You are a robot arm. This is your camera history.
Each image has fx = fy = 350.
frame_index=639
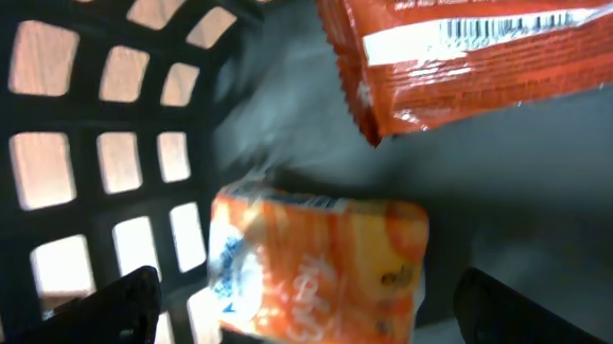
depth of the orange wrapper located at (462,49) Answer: Approximately 89 mm.
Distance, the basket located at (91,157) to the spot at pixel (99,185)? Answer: 9 mm
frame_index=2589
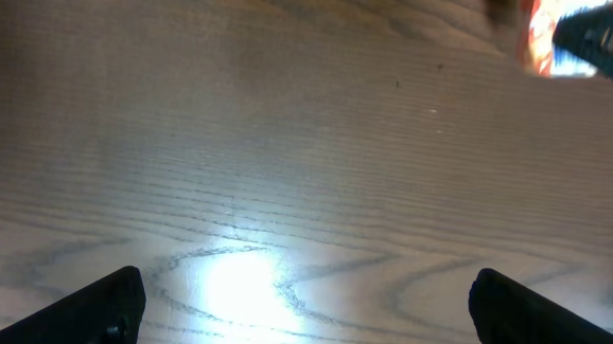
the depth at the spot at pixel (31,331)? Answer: 63 mm, roughly.
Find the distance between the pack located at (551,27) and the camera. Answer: About 207 mm.
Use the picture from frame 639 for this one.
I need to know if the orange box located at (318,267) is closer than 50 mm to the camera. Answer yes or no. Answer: no
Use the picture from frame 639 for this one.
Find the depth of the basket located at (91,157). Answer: Close to 104 mm.
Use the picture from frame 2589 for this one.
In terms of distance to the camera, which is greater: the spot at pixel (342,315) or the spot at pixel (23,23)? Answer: The spot at pixel (342,315) is more distant.
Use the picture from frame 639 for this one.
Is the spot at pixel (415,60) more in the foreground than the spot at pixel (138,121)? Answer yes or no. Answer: yes
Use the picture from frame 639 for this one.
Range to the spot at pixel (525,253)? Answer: Roughly 116 mm.
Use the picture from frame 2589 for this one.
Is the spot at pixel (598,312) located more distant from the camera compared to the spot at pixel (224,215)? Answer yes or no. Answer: yes
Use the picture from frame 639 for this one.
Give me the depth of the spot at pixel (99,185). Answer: The camera is 106 mm from the spot at pixel (99,185).
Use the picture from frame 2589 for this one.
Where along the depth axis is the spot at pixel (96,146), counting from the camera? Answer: It's about 249 mm away.
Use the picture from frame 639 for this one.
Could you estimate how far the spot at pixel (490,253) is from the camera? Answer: It's 119 mm away.
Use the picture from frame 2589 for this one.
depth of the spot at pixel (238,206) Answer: Somewhere near 273 mm.
